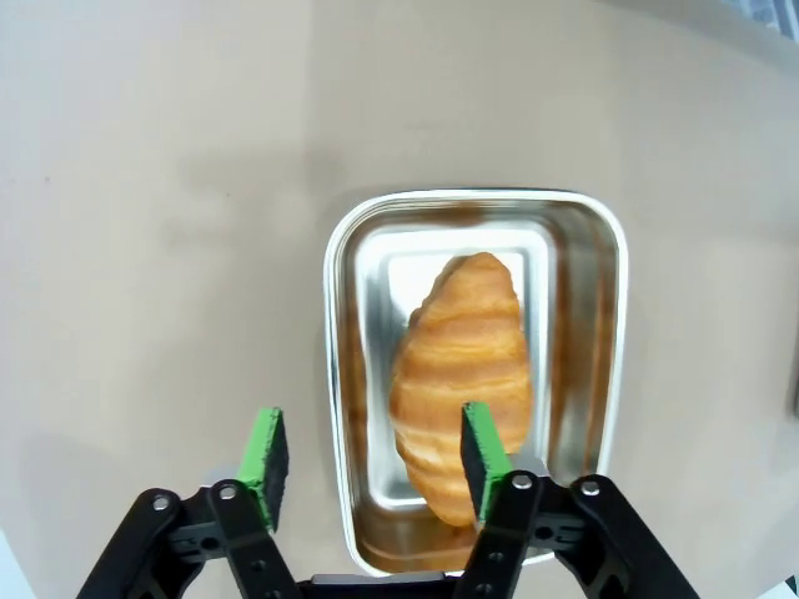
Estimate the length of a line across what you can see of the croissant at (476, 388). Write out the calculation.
Real span ~ 6.8 cm
Edges: (389, 398), (531, 383)
Apparent span = sqrt((531 - 389)**2 + (398 - 383)**2) = 143 px
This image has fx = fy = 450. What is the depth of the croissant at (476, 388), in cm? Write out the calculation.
Distance from the camera = focal length * real span / apparent span = 450 * 6.8 / 143 = 21.4 cm
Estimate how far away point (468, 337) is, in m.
0.202
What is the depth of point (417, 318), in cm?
22.5
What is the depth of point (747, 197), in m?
0.232
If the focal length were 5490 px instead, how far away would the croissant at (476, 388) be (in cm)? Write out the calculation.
Distance from the camera = focal length * real span / apparent span = 5490 * 6.8 / 143 = 261.1 cm
